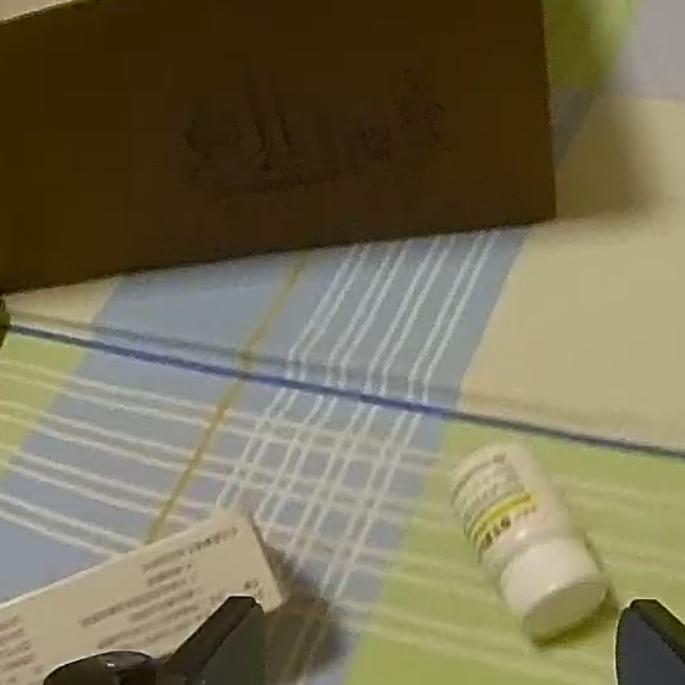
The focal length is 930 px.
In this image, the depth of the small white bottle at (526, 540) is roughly 23 centimetres.
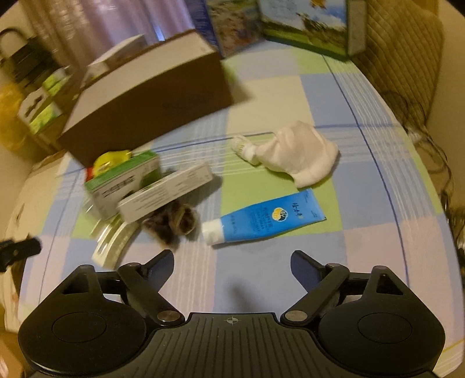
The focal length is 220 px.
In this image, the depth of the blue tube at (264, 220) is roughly 25 centimetres.
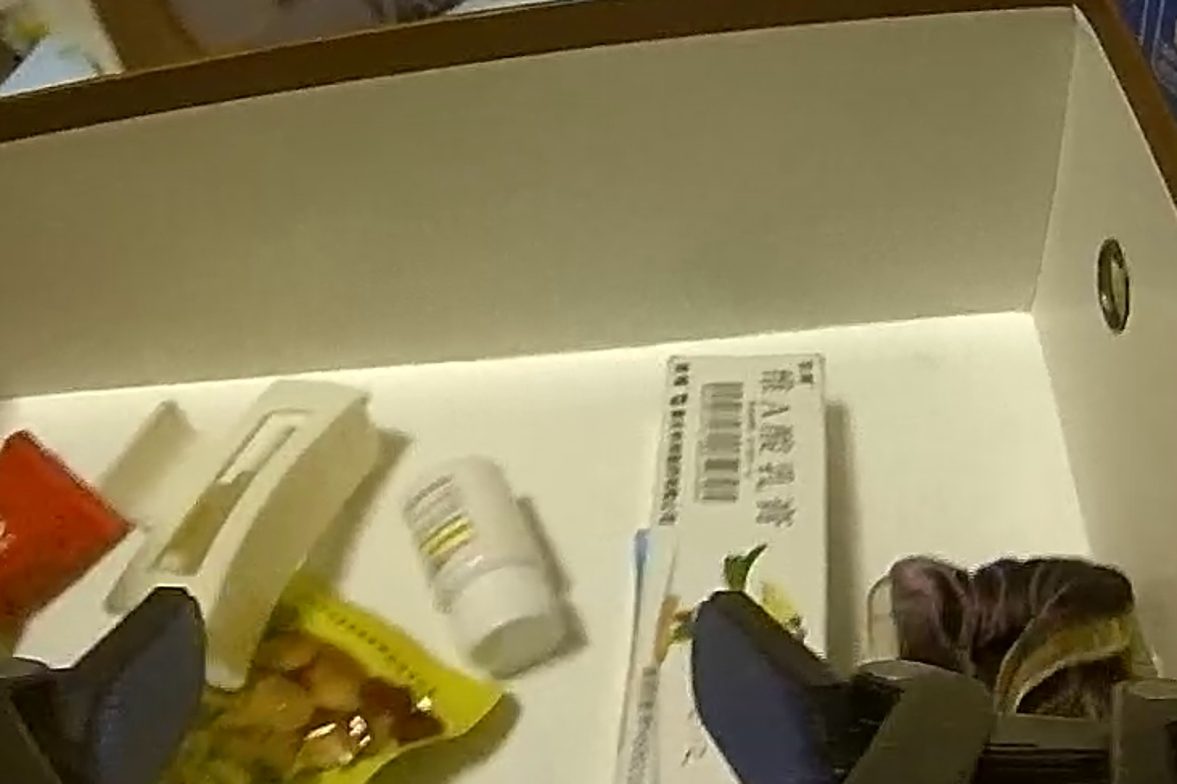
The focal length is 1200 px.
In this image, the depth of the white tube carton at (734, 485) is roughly 26 centimetres.
